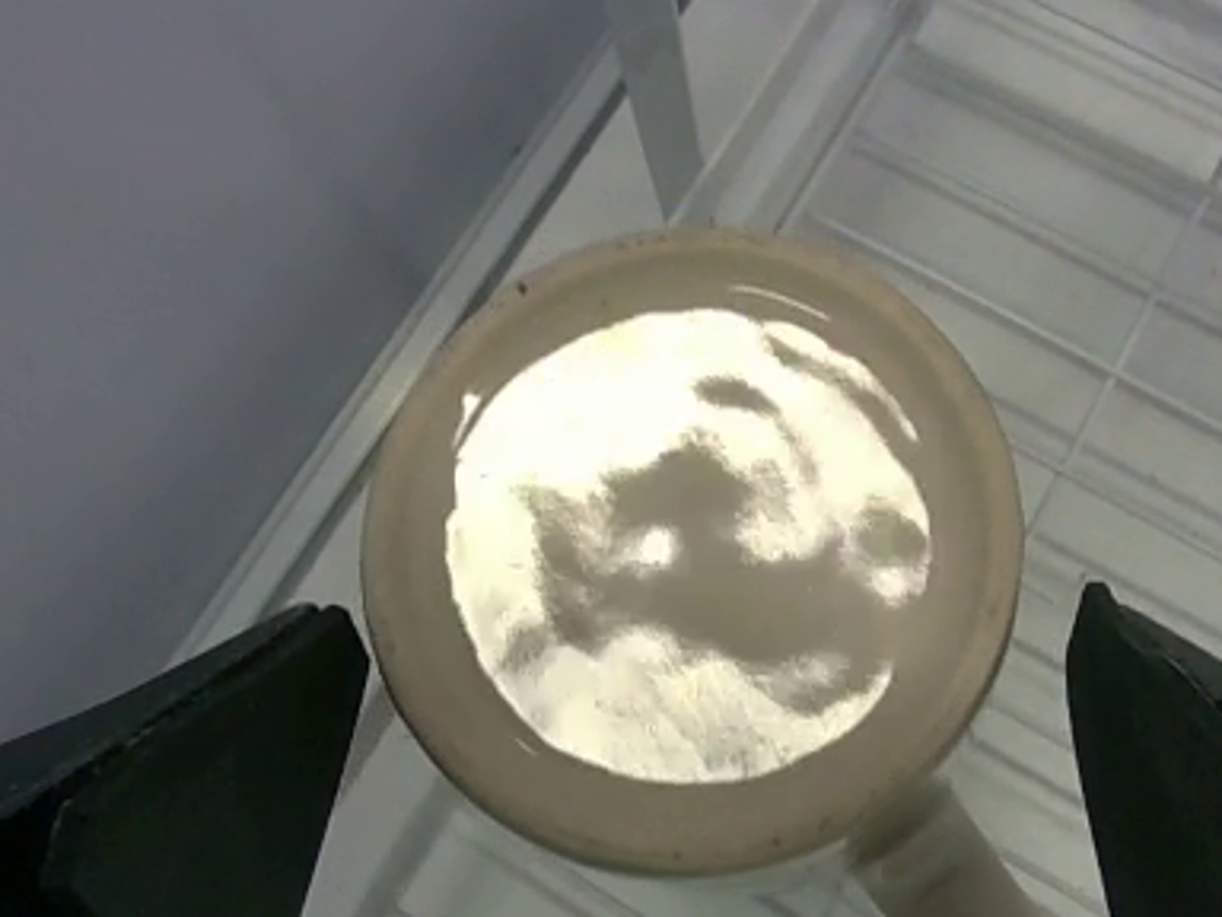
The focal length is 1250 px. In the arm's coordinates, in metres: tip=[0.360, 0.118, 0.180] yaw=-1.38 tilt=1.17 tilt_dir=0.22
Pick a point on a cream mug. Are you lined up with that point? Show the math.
Cream mug: pixel (685, 520)
Where the gripper would land, going straight down: (699, 698)
Gap right in the image ≈ -0.001 m
Gap up in the image ≈ 0.016 m
Image right, in the arm's axes = (cos(yaw), sin(yaw)) = (cos(-1.38), sin(-1.38)) = (0.190, -0.982)
Image up, in the arm's axes = (-sin(yaw), cos(yaw)) = (0.982, 0.190)
Move = gap right · image right + gap up · image up = -0.001 · (0.190, -0.982) + 0.016 · (0.982, 0.190) = (0.016, 0.004) m
New position = tip + move = (0.360, 0.118) + (0.016, 0.004) = (0.376, 0.122) m
Length of the move = √(0.016² + 0.004²) = 0.016 m
Lined up (within 0.02 m)? 0.016 < 0.02, so yes
